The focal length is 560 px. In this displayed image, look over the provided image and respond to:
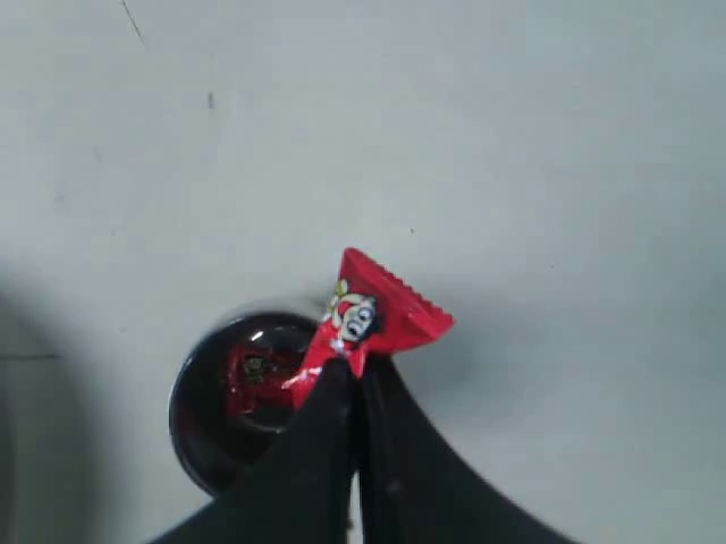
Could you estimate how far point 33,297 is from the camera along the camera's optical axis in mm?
256

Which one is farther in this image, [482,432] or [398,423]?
[482,432]

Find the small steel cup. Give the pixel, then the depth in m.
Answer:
[199, 435], 0.191 m

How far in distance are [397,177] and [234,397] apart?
0.134m

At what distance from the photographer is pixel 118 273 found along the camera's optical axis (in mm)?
260

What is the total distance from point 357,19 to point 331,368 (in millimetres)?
224

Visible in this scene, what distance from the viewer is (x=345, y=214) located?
0.273m

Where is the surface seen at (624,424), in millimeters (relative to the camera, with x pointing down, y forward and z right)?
(87, 279, 131)

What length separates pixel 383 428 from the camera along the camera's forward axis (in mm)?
87

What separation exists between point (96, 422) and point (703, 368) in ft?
0.970

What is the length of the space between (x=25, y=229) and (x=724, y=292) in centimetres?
34.4

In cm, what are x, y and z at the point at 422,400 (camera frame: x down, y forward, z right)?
(7.3, 27.0, 3.0)

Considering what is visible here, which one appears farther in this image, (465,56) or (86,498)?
(465,56)

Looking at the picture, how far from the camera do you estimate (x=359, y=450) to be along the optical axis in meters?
0.102

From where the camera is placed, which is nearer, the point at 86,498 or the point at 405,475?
the point at 405,475

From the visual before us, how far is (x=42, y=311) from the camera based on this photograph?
25.6cm

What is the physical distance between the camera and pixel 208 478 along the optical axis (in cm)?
18.7

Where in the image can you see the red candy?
(380, 312)

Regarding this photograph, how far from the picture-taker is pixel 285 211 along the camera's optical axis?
270mm
